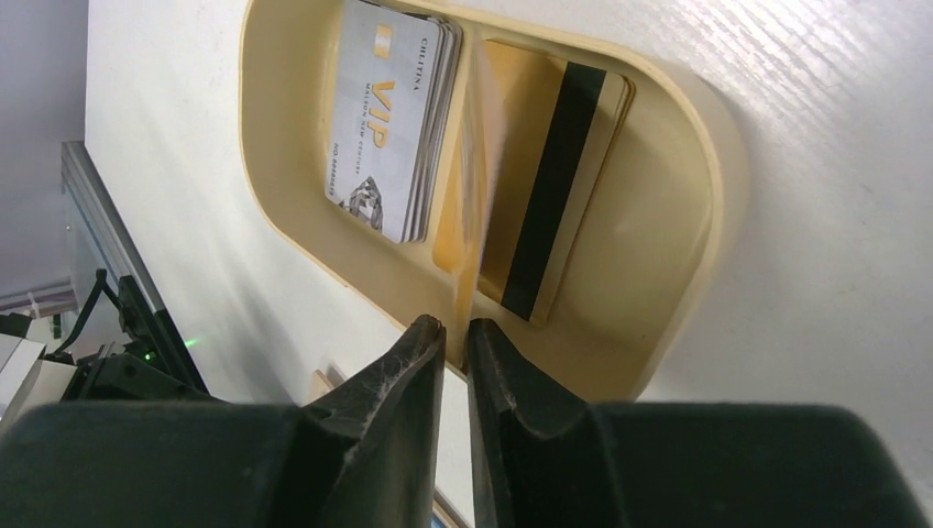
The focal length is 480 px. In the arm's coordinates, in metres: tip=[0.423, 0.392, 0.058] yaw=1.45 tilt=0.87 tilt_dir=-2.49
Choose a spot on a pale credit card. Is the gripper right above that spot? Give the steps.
Pale credit card: pixel (386, 63)
Where the gripper would land: (500, 298)
Offset right in the image ≈ -0.053 m
Offset up in the image ≈ 0.080 m
Image right, in the arm's axes = (cos(yaw), sin(yaw)) = (cos(1.45), sin(1.45)) = (0.121, 0.993)
Image up, in the arm's axes = (-sin(yaw), cos(yaw)) = (-0.993, 0.121)
Move = offset right × image right + offset up × image up = -0.053 × (0.121, 0.993) + 0.080 × (-0.993, 0.121) = (-0.086, -0.043) m
Goal = tip + move = (0.423, 0.392) + (-0.086, -0.043) = (0.337, 0.349) m
Length of the move = √((-0.086)² + (-0.043)²) = 0.096 m
Lined up (within 0.02 m)? 0.096 ≥ 0.02, so no
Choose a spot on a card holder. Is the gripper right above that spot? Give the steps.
Card holder: pixel (659, 206)
Where the gripper would land: (500, 298)
Offset right in the image ≈ 0.050 m
Offset up in the image ≈ 0.038 m
Image right, in the arm's axes = (cos(yaw), sin(yaw)) = (cos(1.45), sin(1.45)) = (0.121, 0.993)
Image up, in the arm's axes = (-sin(yaw), cos(yaw)) = (-0.993, 0.121)
Move = offset right × image right + offset up × image up = 0.050 × (0.121, 0.993) + 0.038 × (-0.993, 0.121) = (-0.032, 0.054) m
Goal = tip + move = (0.423, 0.392) + (-0.032, 0.054) = (0.391, 0.446) m
Length of the move = √((-0.032)² + 0.054²) = 0.063 m
Lined up (within 0.02 m)? 0.063 ≥ 0.02, so no
